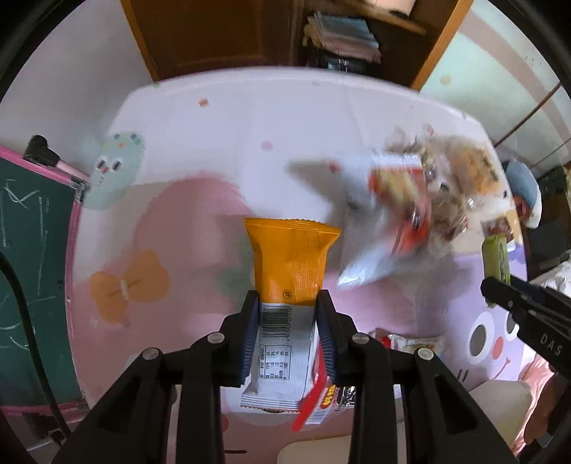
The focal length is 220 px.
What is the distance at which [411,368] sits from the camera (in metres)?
0.061

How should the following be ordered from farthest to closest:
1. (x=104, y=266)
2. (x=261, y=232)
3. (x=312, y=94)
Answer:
(x=312, y=94)
(x=104, y=266)
(x=261, y=232)

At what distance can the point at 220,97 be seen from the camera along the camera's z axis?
0.224 metres

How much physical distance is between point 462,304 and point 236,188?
0.889ft

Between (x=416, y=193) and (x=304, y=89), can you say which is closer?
(x=416, y=193)

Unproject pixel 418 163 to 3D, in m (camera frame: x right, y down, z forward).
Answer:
(0.106, -0.062, 0.142)

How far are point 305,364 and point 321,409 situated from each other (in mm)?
50

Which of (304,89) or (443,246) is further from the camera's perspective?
(304,89)

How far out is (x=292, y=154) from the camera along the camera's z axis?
20.6cm

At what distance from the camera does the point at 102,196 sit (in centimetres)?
18.9

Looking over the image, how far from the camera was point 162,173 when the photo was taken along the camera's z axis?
0.197 metres

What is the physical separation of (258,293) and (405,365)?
0.079 meters

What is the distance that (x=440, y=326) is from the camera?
0.172 meters

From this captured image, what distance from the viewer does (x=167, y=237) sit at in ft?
0.597

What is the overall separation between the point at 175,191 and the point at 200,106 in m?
0.121

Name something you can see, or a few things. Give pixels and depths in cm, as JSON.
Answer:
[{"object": "orange packet", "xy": [291, 264], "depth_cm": 11.1}, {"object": "table", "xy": [200, 228], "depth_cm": 18.5}]

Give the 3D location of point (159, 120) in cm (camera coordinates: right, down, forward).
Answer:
(-15.8, -15.5, 21.4)

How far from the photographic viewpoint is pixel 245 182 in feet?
0.647
